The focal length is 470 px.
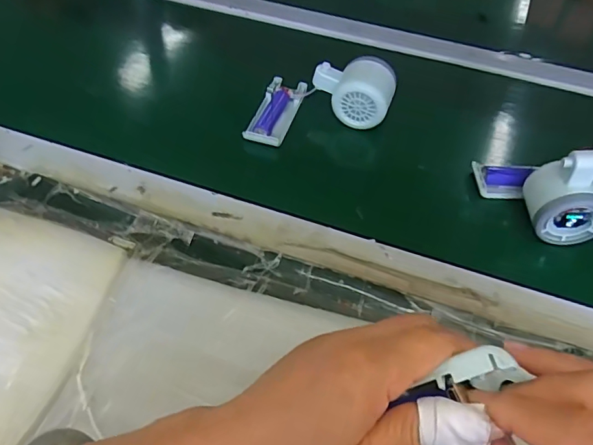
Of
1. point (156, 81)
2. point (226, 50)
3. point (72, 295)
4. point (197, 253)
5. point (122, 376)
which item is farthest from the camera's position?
point (156, 81)

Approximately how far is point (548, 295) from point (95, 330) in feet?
1.179

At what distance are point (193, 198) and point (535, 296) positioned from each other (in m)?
0.304

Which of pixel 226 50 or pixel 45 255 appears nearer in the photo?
pixel 45 255

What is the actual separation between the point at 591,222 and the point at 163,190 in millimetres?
374

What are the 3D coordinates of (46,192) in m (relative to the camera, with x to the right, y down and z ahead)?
(-0.227, -0.027, 0.428)

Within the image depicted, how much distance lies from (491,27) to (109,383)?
3.634ft

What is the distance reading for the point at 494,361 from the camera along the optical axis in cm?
19.2

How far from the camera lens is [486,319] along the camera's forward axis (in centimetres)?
36.2

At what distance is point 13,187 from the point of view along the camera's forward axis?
43.0 cm

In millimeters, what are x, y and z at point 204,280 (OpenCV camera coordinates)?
(-74, 46, 378)

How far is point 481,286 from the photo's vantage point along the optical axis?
0.385m

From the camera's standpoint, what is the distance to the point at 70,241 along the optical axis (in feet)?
1.263

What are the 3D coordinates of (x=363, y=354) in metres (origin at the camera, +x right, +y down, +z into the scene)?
(0.027, 0.054, 0.193)

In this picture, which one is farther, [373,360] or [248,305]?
[248,305]

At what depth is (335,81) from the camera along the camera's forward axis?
0.488 metres

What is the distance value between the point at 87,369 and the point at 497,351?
0.268 m

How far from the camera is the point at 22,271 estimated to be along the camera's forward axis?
0.365 metres

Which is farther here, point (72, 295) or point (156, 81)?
point (156, 81)

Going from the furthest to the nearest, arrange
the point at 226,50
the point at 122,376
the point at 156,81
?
the point at 156,81, the point at 226,50, the point at 122,376

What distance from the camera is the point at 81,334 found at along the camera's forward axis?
1.119ft

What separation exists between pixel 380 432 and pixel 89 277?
0.266 meters

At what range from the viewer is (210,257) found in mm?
395
